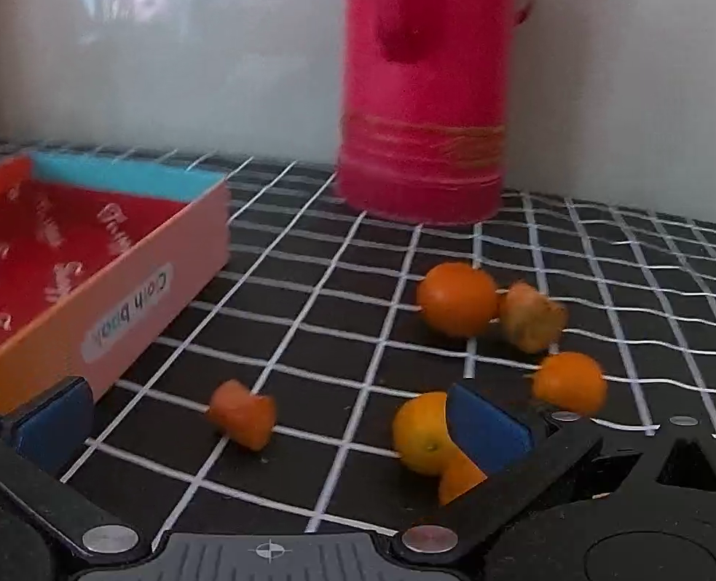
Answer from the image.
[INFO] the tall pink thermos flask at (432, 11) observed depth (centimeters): 34.6
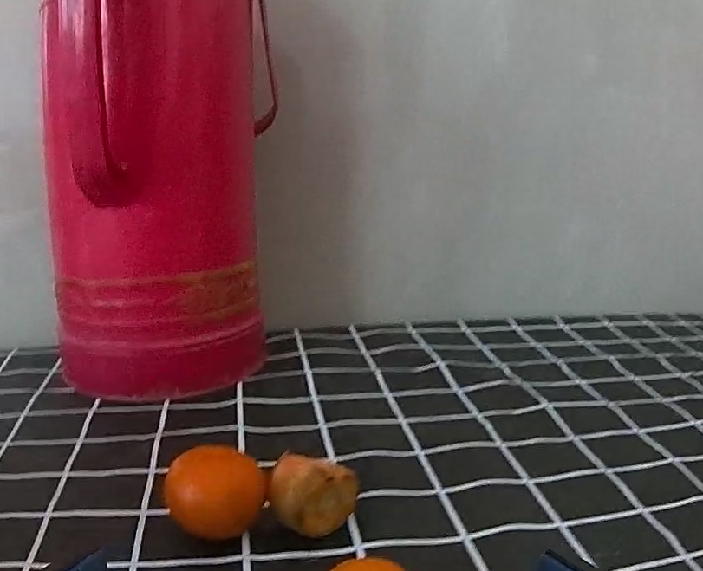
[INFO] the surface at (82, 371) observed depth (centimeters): 39.5
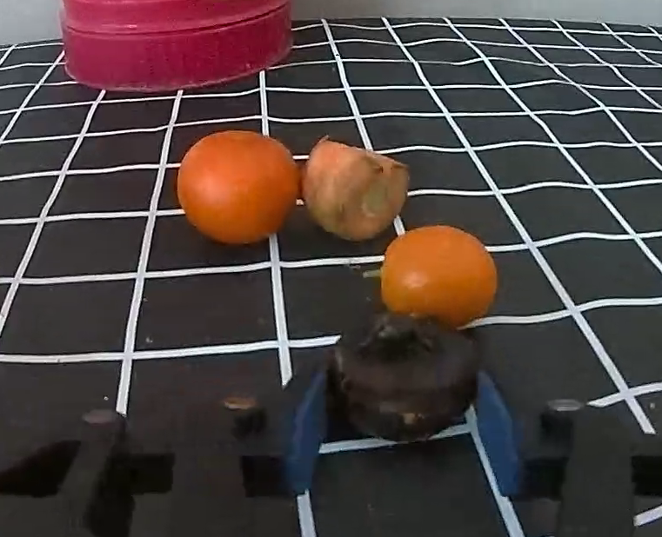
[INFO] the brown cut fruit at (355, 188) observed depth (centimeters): 21.2
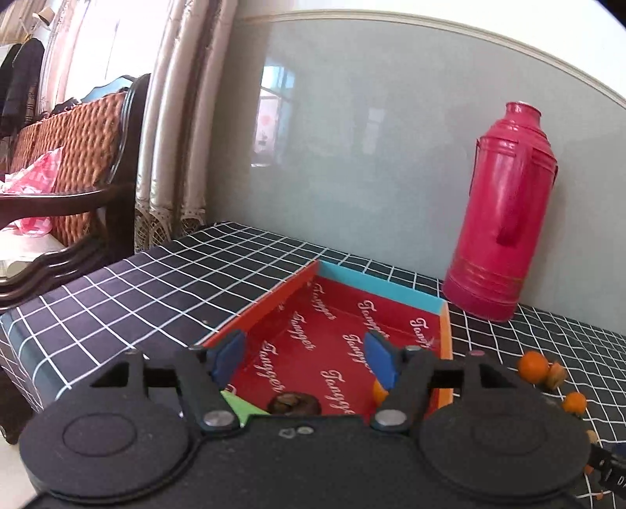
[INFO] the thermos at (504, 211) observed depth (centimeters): 34.2
